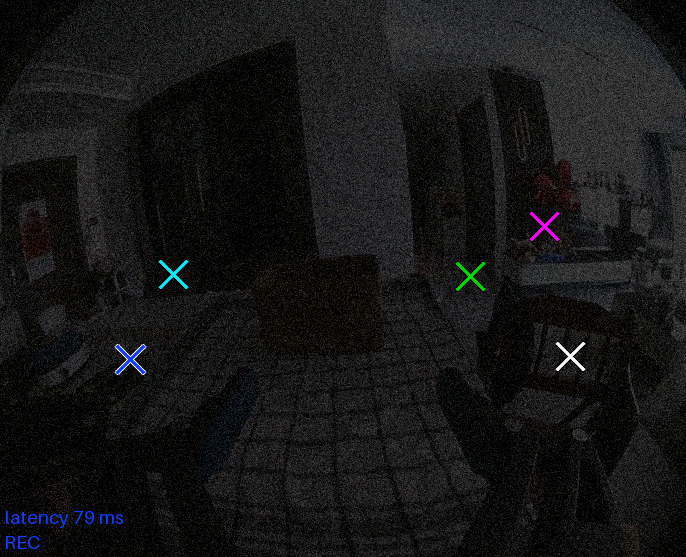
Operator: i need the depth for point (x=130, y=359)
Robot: Approximately 0.4 ft
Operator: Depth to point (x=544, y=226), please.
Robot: Approximately 6.9 ft
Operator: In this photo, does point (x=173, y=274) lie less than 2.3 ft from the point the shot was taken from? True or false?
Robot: False
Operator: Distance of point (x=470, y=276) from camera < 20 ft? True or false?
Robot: True
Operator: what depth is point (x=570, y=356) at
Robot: Approximately 4.2 ft
